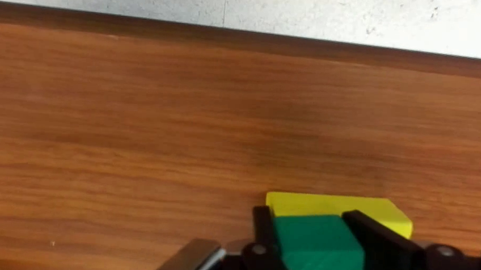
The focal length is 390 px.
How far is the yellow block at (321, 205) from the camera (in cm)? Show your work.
Real size: about 6.6 cm
Opposite edges: (266, 197), (410, 220)
Apparent size = sqrt((410 - 266)^2 + (220 - 197)^2) = 146 px
Distance from the camera = focal length * real size / apparent size = 390 * 6.6 / 146 = 17.6 cm
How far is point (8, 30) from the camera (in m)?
0.16
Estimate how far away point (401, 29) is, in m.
0.79
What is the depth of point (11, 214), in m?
0.19
